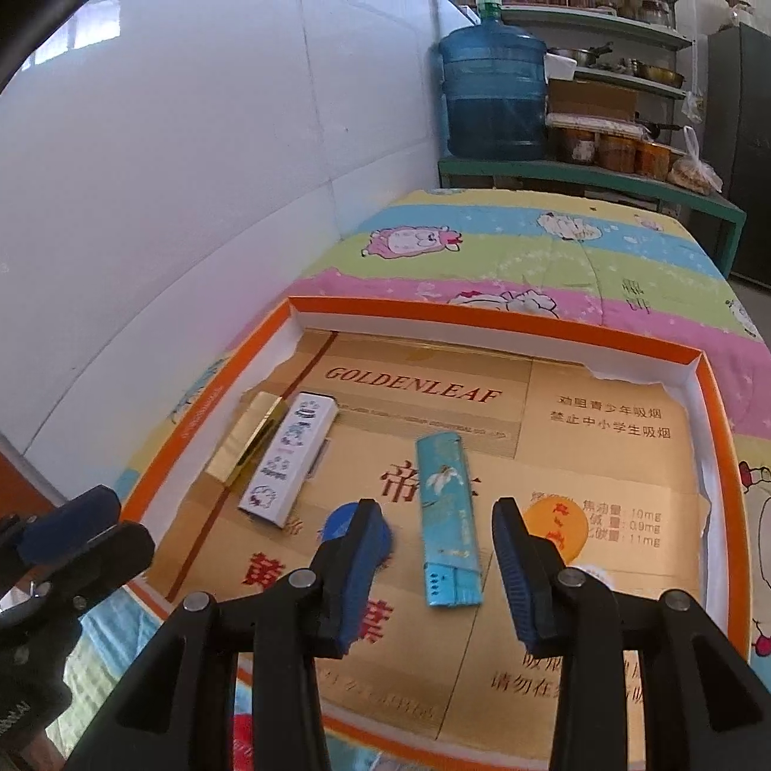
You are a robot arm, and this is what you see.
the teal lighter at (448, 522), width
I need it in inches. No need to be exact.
1 in

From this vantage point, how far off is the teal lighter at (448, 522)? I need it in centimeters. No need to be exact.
15 cm

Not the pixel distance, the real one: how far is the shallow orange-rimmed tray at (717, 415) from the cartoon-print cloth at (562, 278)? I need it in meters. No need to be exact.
0.20 m

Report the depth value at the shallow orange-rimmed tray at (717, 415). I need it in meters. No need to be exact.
0.16 m

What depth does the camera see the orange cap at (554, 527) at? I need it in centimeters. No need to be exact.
14 cm

